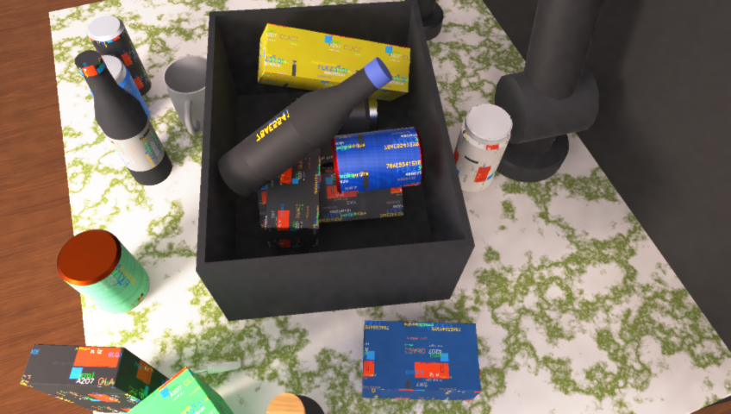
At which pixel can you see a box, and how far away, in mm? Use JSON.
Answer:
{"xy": [421, 360], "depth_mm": 618}

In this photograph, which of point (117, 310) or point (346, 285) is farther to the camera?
point (117, 310)

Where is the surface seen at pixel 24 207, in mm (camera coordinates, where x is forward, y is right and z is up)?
(1730, -1122, -1)

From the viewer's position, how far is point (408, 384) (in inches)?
23.80

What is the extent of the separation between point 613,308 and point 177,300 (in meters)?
0.595

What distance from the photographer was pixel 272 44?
0.696 m

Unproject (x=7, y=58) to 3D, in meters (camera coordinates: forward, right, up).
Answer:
(2.056, -1.401, 0.582)

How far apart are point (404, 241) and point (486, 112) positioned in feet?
0.699

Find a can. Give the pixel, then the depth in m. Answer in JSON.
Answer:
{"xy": [377, 159], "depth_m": 0.633}

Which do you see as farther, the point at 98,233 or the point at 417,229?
the point at 417,229

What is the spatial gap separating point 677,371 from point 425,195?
0.404 metres

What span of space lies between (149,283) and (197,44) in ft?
1.514

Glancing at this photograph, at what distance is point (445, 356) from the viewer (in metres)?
0.621

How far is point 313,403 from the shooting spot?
0.511m

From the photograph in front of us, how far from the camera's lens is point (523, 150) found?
2.606 ft

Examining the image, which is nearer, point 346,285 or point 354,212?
point 346,285

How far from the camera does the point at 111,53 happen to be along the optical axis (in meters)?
0.793

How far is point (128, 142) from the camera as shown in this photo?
708mm

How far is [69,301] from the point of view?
1.575m

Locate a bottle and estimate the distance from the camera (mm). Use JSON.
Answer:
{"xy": [298, 130], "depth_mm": 591}
